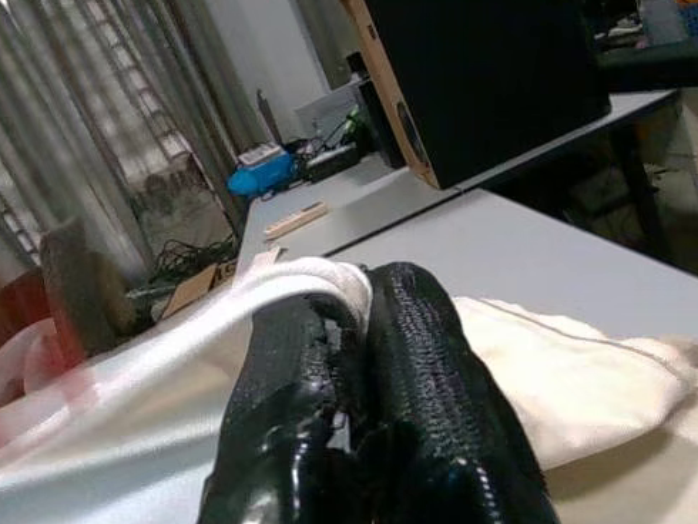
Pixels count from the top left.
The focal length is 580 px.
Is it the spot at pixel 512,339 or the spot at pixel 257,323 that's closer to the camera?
In the depth comparison of the spot at pixel 512,339 and the spot at pixel 257,323, the closer one is the spot at pixel 257,323.
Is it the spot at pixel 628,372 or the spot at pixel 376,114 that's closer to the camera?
In the depth comparison of the spot at pixel 628,372 and the spot at pixel 376,114, the closer one is the spot at pixel 628,372.
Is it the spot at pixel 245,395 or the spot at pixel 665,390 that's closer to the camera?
In the depth comparison of the spot at pixel 245,395 and the spot at pixel 665,390, the closer one is the spot at pixel 245,395.
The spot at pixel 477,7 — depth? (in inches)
The estimated depth of the spot at pixel 477,7 from the camera is 32.3 inches.
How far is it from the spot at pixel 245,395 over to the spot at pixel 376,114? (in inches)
The Euclidean distance from the spot at pixel 245,395 to the spot at pixel 376,114 measures 43.9 inches.
